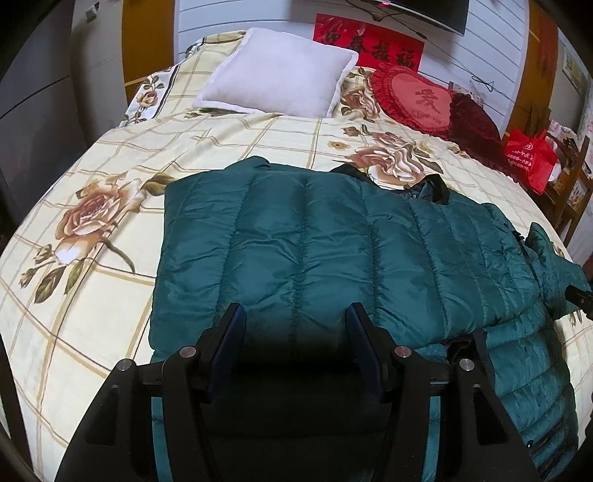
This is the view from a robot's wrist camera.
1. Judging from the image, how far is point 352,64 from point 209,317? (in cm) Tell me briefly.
roughly 82.4 centimeters
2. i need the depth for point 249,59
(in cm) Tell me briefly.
48.1 centimeters or so.
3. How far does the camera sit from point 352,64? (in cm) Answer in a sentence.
It's about 56.1 centimeters away.
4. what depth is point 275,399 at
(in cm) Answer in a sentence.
Point 275,399 sits about 10.6 centimeters away.
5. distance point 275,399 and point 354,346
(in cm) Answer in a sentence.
I get 5.3 centimeters.
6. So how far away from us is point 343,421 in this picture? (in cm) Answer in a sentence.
Point 343,421 sits about 9.9 centimeters away.
